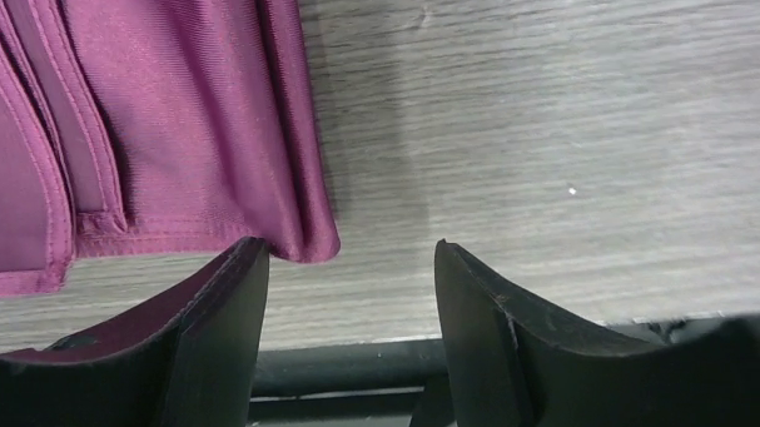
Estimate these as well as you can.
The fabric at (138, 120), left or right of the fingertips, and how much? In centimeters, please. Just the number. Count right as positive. -6.4
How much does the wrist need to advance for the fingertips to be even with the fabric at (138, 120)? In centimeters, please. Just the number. 3.1
